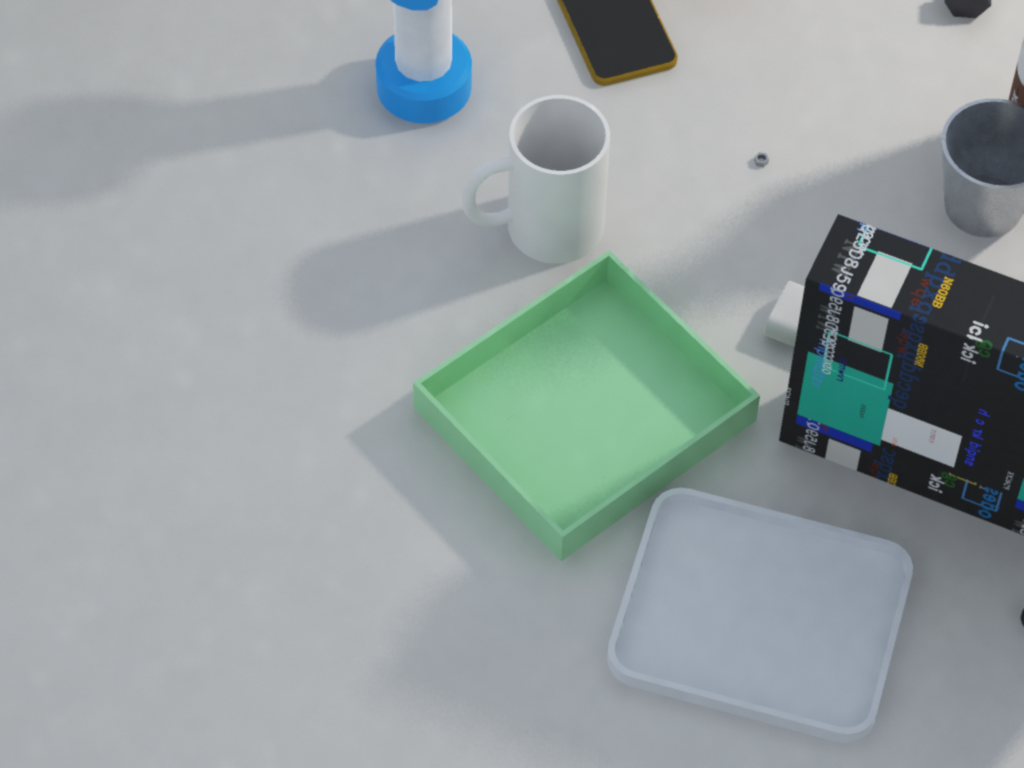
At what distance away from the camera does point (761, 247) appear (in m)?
2.149

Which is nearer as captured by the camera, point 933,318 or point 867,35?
point 933,318

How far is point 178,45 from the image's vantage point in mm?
2247

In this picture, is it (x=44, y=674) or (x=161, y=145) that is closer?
(x=44, y=674)

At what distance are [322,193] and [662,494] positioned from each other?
36.0cm

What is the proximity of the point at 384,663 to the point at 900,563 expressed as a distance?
35.7 centimetres

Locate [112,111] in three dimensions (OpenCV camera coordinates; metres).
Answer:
(-0.300, -0.205, 2.211)

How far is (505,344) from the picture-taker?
2.089 meters

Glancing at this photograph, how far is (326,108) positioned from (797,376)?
17.80 inches

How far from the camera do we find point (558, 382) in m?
2.078

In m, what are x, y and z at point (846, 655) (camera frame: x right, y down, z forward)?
(0.223, 0.181, 1.962)

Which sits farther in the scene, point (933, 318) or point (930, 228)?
point (930, 228)

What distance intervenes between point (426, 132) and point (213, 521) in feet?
1.204

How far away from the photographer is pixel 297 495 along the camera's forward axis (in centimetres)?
202.8

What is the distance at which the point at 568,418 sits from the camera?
206.2 centimetres

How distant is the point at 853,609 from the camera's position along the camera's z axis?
78.00 inches

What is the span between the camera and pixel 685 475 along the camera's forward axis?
2041 millimetres

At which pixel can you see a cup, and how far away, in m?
(984, 166), 2.177 m
